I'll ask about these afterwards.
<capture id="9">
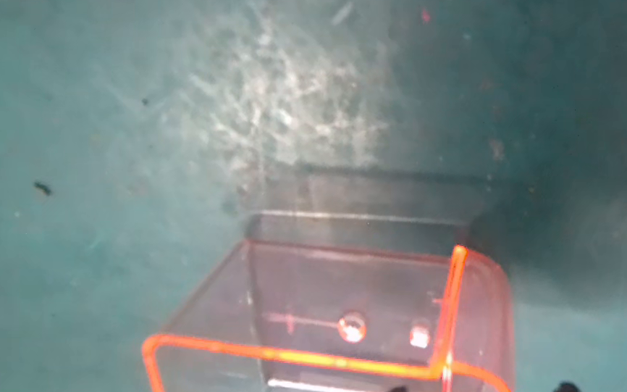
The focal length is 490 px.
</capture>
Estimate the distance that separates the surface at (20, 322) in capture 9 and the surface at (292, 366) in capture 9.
66 millimetres
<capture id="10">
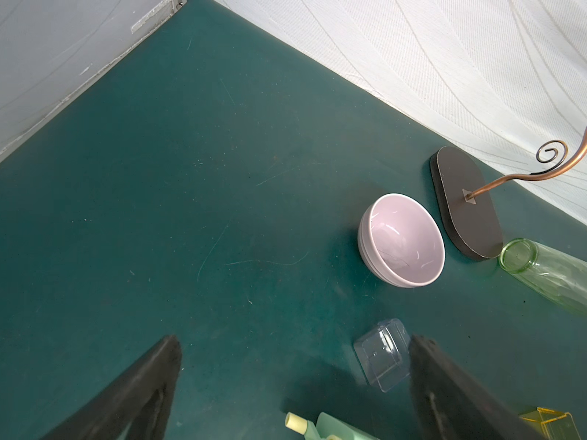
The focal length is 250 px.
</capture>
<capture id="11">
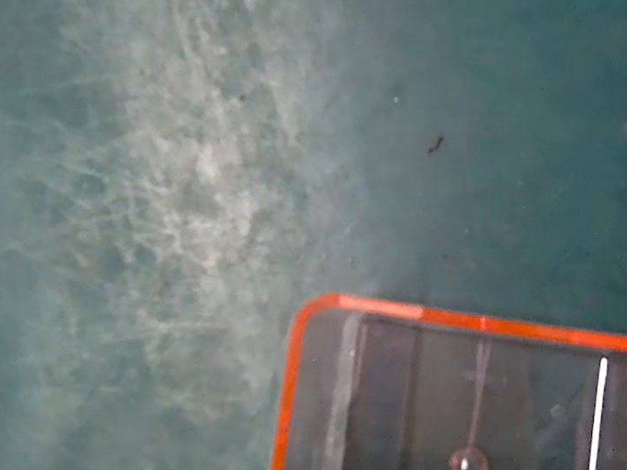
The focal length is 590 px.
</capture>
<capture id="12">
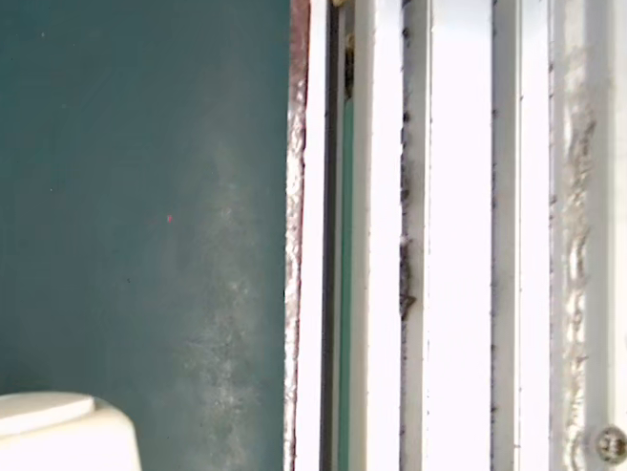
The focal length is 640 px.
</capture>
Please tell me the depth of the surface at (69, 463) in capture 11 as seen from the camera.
113 millimetres
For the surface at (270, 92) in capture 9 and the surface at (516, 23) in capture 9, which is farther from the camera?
the surface at (270, 92) in capture 9
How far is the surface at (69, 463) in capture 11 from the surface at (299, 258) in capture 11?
53 millimetres
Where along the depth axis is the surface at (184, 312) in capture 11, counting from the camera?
110 millimetres
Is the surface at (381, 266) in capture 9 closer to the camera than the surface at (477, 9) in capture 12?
yes
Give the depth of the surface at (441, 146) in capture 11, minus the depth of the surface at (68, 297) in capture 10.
-134 millimetres
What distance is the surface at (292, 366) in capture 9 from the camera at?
124 millimetres
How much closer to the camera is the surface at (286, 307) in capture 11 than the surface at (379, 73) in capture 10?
379 millimetres
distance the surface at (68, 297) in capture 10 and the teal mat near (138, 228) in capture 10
81 millimetres
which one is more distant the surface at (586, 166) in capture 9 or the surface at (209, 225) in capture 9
the surface at (209, 225) in capture 9
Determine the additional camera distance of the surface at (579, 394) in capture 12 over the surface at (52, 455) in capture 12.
135 millimetres
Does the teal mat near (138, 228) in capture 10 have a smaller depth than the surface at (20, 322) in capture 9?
no
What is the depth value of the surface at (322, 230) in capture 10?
349 millimetres
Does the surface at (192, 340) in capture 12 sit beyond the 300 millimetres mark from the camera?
no
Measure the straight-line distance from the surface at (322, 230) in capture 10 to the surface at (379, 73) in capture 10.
344 millimetres
